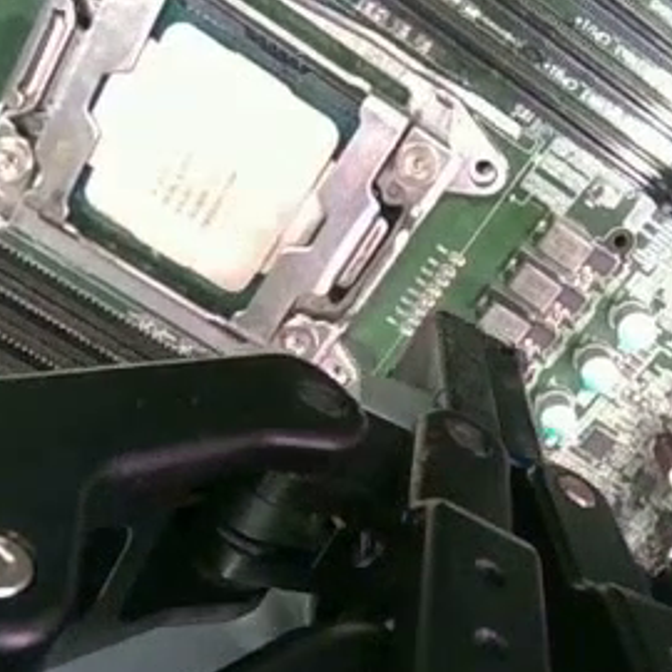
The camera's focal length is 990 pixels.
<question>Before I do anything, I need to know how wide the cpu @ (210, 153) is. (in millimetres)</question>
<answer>Approximately 45 mm.</answer>
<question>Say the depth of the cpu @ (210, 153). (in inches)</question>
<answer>That's 7.8 in.</answer>
